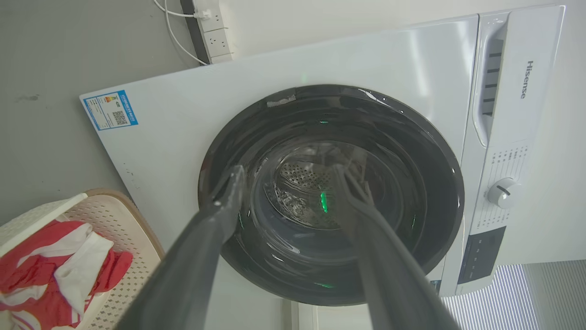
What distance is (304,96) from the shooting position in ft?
1.157

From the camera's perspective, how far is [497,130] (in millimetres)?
383

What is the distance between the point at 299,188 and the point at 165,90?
0.327m

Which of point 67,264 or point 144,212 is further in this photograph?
point 144,212

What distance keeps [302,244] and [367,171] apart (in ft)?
0.804

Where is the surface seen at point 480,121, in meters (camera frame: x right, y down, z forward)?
(0.321, -0.063, 0.375)

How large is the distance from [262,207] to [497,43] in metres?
0.498

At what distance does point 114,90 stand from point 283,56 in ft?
1.119

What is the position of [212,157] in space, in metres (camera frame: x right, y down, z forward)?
(-0.154, -0.002, 0.428)

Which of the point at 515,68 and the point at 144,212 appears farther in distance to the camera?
the point at 144,212

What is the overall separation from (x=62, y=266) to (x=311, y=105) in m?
0.509

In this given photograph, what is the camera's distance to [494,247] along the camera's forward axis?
503 mm

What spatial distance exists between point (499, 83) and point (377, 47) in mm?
206

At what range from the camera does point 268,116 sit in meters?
0.375

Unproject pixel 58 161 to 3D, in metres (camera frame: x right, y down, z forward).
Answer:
(-0.443, 0.006, 0.403)

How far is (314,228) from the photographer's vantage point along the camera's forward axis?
529 millimetres

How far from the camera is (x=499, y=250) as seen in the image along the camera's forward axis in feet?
1.743

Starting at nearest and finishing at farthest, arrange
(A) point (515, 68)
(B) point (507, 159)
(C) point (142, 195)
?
(A) point (515, 68) → (B) point (507, 159) → (C) point (142, 195)

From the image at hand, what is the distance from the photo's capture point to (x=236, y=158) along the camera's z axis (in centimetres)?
42.2

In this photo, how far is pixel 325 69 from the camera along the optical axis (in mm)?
350

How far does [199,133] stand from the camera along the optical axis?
0.430m

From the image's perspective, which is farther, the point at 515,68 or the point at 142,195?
the point at 142,195

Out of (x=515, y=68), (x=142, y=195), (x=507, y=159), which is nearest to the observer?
(x=515, y=68)
